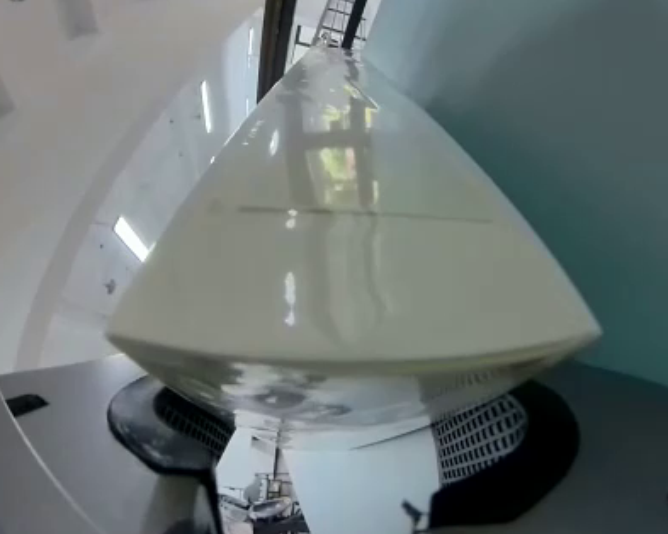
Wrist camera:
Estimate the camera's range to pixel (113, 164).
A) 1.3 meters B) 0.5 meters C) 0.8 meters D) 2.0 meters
A
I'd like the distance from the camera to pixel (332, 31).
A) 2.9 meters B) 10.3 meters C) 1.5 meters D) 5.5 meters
A
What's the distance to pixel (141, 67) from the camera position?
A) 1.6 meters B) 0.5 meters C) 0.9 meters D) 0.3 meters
A
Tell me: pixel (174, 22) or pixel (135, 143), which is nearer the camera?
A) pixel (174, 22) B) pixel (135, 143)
B
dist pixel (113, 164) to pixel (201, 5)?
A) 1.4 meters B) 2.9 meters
B
